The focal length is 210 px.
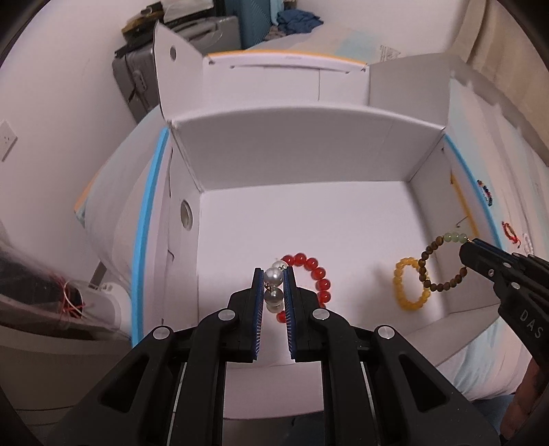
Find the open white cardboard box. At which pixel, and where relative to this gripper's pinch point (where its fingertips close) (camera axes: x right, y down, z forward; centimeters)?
(302, 161), offset (3.6, -11.2, 11.5)

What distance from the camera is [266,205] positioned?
26.8cm

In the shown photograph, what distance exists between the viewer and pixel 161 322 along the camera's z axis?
127mm

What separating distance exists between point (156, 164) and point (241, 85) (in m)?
0.292

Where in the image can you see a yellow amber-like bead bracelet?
[408, 283]

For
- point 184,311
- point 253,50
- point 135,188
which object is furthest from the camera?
point 253,50

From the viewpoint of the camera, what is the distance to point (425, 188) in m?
0.252

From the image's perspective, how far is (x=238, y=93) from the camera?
13.65 inches

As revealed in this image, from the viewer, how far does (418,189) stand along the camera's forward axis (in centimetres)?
27.1

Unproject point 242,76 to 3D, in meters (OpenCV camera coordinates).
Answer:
(-0.059, -0.285, 0.327)

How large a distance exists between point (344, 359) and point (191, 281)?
7.50 inches

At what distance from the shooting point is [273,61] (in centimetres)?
31.5

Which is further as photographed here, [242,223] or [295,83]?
[295,83]

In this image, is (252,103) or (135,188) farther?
(135,188)

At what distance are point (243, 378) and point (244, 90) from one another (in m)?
0.455

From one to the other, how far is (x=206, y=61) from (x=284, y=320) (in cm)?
44.6

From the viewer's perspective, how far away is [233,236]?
0.818ft

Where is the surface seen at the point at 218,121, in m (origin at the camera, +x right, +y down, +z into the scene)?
(-0.052, -0.099, 0.179)

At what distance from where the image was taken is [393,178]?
0.287 meters
